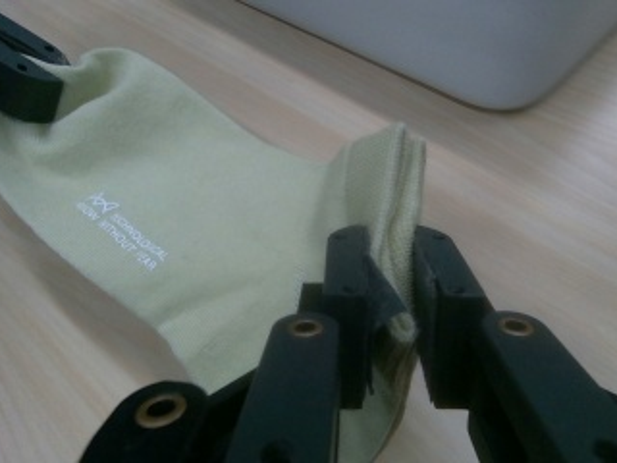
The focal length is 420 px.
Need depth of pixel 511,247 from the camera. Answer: 6.5 in
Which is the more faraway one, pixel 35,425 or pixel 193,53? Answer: pixel 193,53
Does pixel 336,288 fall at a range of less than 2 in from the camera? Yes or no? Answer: no
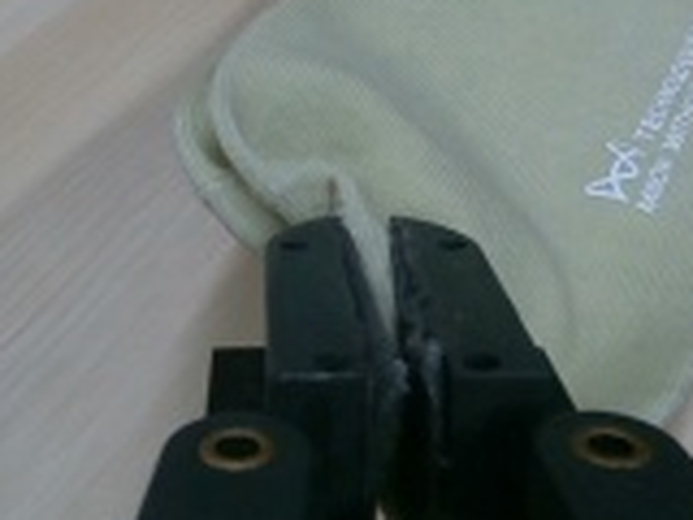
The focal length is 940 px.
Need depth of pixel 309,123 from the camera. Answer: 6.2 in
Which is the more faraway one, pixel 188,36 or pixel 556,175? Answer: pixel 188,36
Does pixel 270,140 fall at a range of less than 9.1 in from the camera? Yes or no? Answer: yes
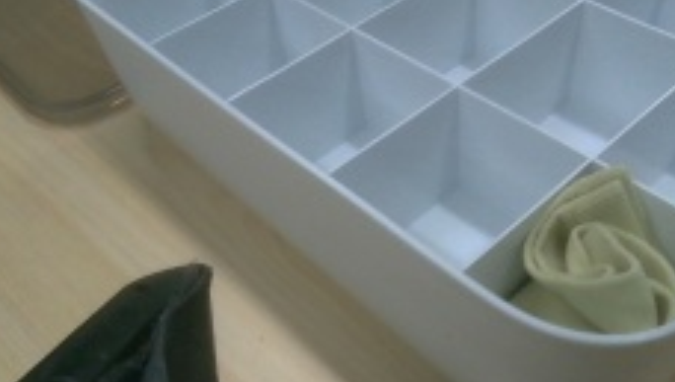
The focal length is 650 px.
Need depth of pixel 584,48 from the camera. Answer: 11.3 in
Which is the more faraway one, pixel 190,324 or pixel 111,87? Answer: pixel 111,87
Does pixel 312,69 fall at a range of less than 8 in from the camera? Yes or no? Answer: no
